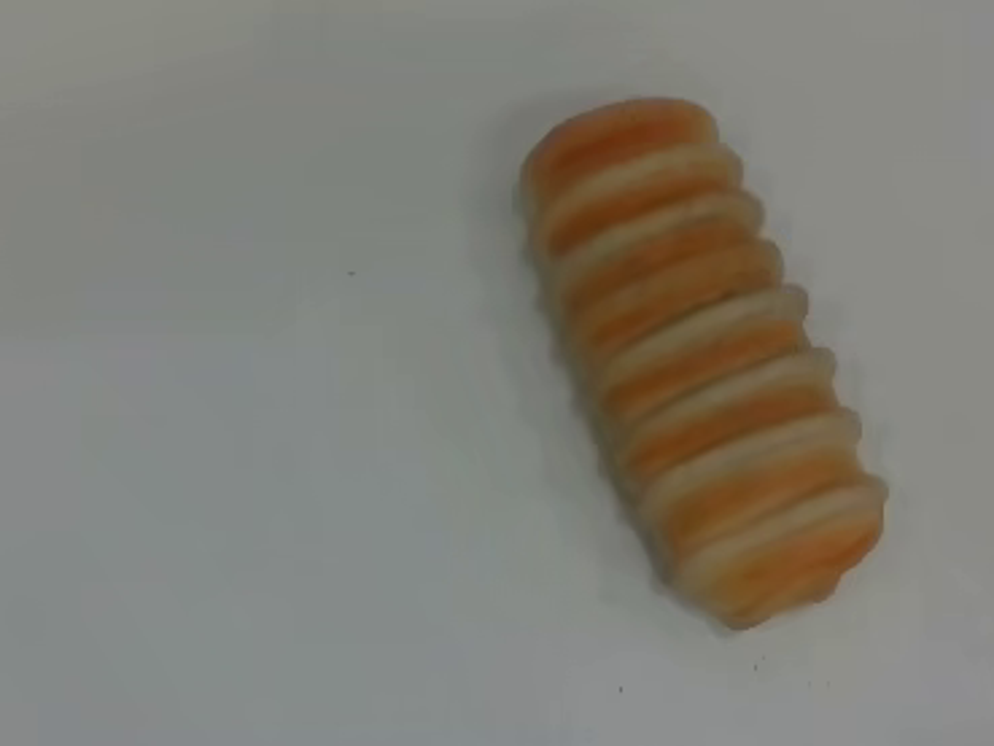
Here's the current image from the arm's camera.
Length of the bread seen at column 728, row 434? (in centimetres) Just the number. 15
Set the gripper width for the bread seen at column 728, row 434: how wide is it? (in centimetres) Just the number. 6
Give the depth of the bread seen at column 728, row 434 relative to the camera. (in centimetres) Just the number. 43
